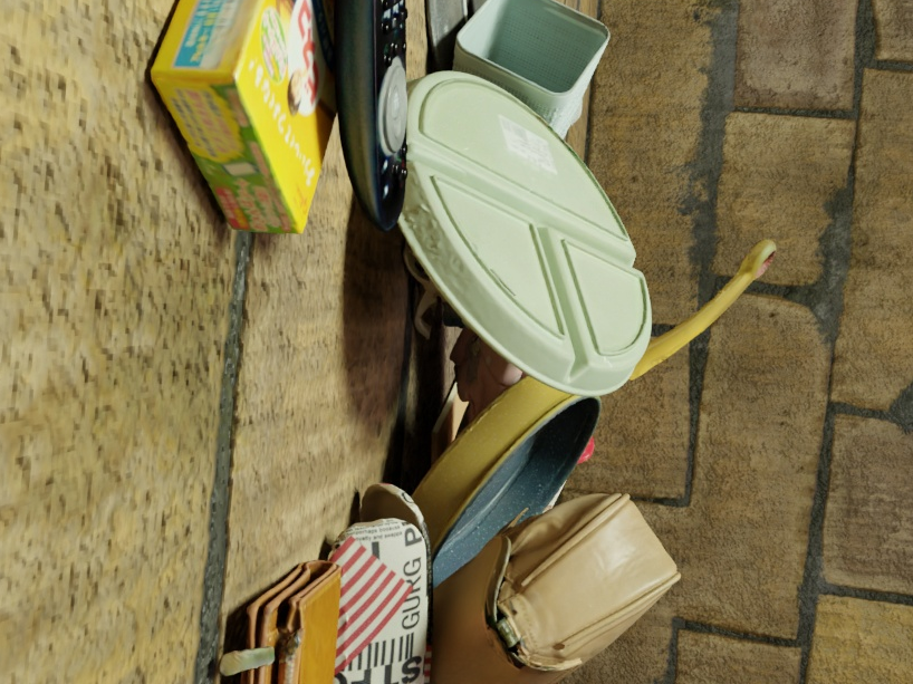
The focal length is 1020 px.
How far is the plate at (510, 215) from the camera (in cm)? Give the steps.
Edge pixels: (414, 82), (619, 389)
Actual size ≈ 22.6 cm
Size in the image = √((619 − 414)² + (389 − 82)²) = 369 px
Depth = focal length × actual size / size in the image = 1020 × 22.6 / 369 = 62.5 cm
